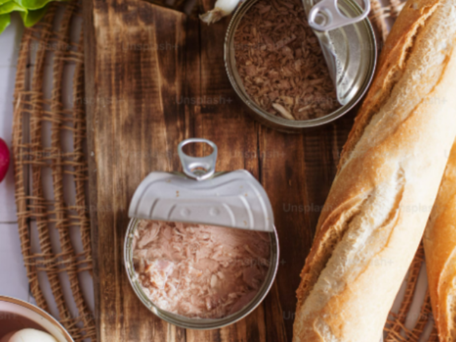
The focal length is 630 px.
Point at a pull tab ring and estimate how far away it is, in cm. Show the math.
Pixel: (199, 162)
Edge pixels: (184, 139), (209, 177)
Apparent span = √((209 − 184)² + (177 − 139)²) = 45 px
Actual span ≈ 2.4 cm
Distance = focal length × actual span / apparent span = 630 × 2.4 / 45 = 33.6 cm
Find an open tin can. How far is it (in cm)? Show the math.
Pixel: (208, 210)
Edge pixels: (192, 138), (213, 328)
Apparent span = √((213 − 192)² + (328 − 138)²) = 191 px
Actual span ≈ 10.3 cm
Distance = focal length × actual span / apparent span = 630 × 10.3 / 191 = 34.0 cm
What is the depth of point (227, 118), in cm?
39.8
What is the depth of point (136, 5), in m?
0.398
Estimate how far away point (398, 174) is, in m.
0.348
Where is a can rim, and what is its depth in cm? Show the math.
Pixel: (198, 321)
Edge pixels: (128, 280), (266, 294)
Apparent span = √((266 − 128)² + (294 − 280)²) = 139 px
Actual span ≈ 7.8 cm
Distance = focal length × actual span / apparent span = 630 × 7.8 / 139 = 35.4 cm
